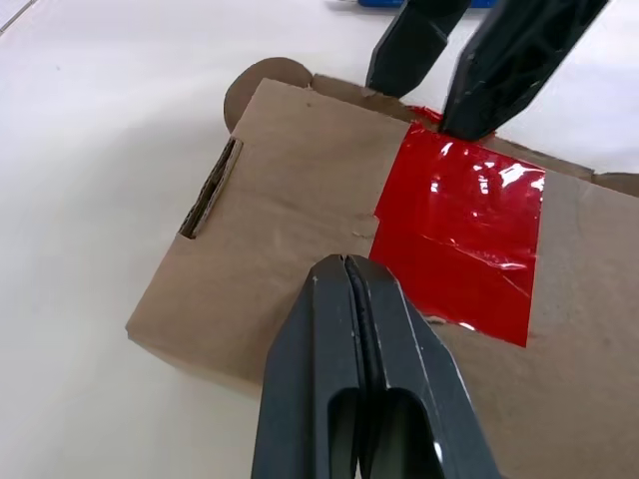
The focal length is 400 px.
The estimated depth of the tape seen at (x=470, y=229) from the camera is 0.109 m.
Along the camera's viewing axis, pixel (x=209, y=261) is 0.100 m out.
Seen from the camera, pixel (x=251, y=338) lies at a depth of 0.092 m.
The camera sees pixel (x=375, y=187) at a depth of 0.112 m.
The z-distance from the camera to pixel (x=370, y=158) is 0.116 m.
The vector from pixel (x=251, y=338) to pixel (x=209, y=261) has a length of 0.023 m.
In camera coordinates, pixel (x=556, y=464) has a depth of 0.088 m.
